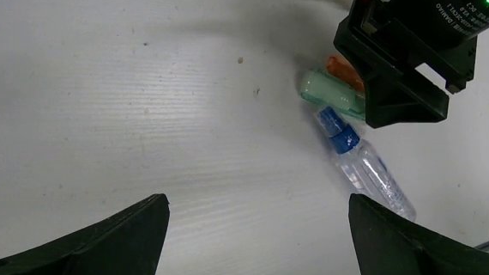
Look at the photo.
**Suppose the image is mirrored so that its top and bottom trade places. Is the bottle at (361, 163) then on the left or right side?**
Right.

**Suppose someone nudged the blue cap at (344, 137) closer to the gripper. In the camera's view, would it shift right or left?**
Left.

